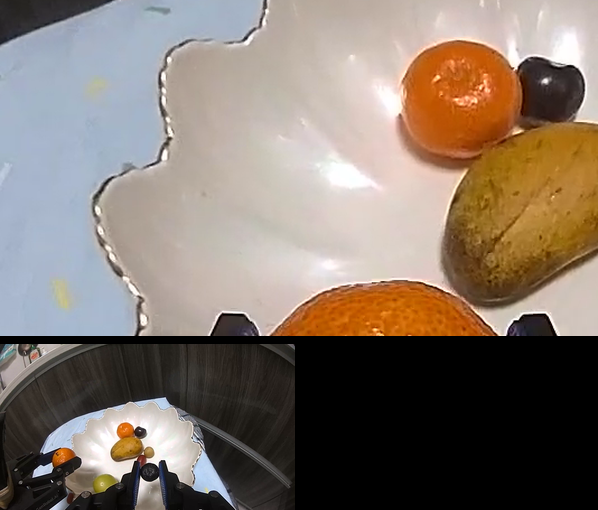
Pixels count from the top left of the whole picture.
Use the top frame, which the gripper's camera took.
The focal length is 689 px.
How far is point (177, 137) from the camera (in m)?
0.216
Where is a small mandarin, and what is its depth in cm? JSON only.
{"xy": [460, 98], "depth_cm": 24.5}
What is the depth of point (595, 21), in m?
0.281
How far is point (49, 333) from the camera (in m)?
0.229
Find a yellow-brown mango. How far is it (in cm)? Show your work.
Position in the image: (542, 209)
Opposite edges: (498, 145), (572, 267)
Apparent span = √((572 − 498)² + (267 − 145)²) = 143 px
Actual span ≈ 4.7 cm
Depth = focal length × actual span ÷ apparent span = 689 × 4.7 ÷ 143 = 22.6 cm
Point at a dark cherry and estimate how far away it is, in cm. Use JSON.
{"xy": [550, 86], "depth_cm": 26.1}
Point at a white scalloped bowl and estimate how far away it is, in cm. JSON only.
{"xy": [223, 179], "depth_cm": 22.7}
